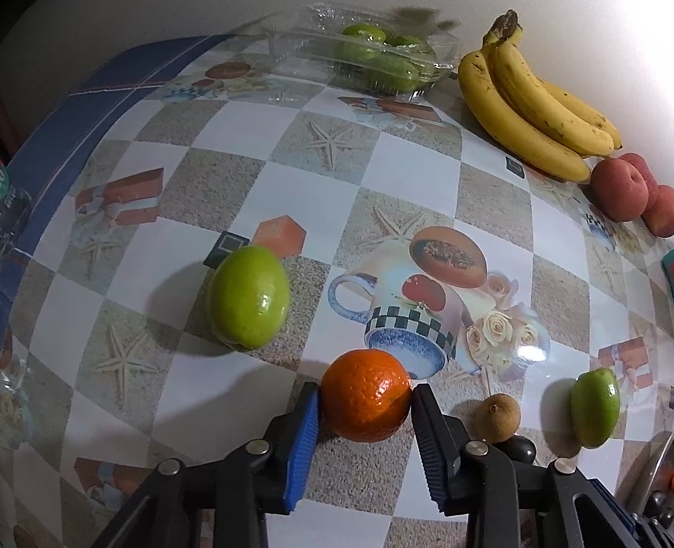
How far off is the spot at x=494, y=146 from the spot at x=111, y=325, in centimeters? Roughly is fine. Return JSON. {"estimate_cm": 33}
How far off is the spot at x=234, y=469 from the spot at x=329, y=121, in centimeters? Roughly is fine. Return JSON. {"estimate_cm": 23}
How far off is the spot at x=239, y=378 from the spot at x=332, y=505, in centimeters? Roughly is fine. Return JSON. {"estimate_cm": 8}
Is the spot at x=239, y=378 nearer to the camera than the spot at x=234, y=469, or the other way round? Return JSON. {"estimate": "spot at x=234, y=469"}
